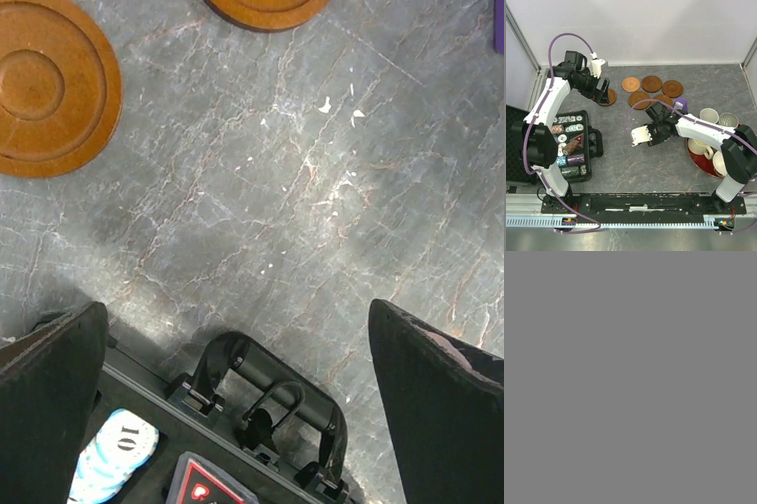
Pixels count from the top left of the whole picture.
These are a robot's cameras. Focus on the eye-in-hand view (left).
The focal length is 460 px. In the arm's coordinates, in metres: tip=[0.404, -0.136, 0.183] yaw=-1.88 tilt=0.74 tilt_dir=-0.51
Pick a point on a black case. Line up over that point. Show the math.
Black case: at (263, 403)
Spot straight below the gripper: (195, 241)
Gap right in the image ≈ 0.049 m
Gap up in the image ≈ -0.127 m
Image right, in the arm's axes = (cos(yaw), sin(yaw)) = (cos(-1.88), sin(-1.88)) = (-0.304, -0.953)
Image up, in the arm's axes = (-sin(yaw), cos(yaw)) = (0.953, -0.304)
Move = gap right × image right + gap up × image up = 0.049 × (-0.304, -0.953) + (-0.127) × (0.953, -0.304) = (-0.136, -0.008) m
New position = tip + move = (0.404, -0.136) + (-0.136, -0.008) = (0.268, -0.144) m
Length of the move = √((-0.136)² + (-0.008)²) = 0.136 m
Lined up to begin with (within 0.02 m)? 0.136 ≥ 0.02, so no
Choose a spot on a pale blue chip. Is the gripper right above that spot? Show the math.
Pale blue chip: at (117, 455)
Spot straight below the gripper: (195, 241)
Gap right in the image ≈ -0.056 m
Gap up in the image ≈ -0.129 m
Image right, in the arm's axes = (cos(yaw), sin(yaw)) = (cos(-1.88), sin(-1.88)) = (-0.304, -0.953)
Image up, in the arm's axes = (-sin(yaw), cos(yaw)) = (0.953, -0.304)
Move = gap right × image right + gap up × image up = -0.056 × (-0.304, -0.953) + (-0.129) × (0.953, -0.304) = (-0.106, 0.093) m
New position = tip + move = (0.404, -0.136) + (-0.106, 0.093) = (0.298, -0.043) m
Length of the move = √((-0.106)² + 0.093²) = 0.141 m
Lined up (within 0.02 m)? 0.141 ≥ 0.02, so no
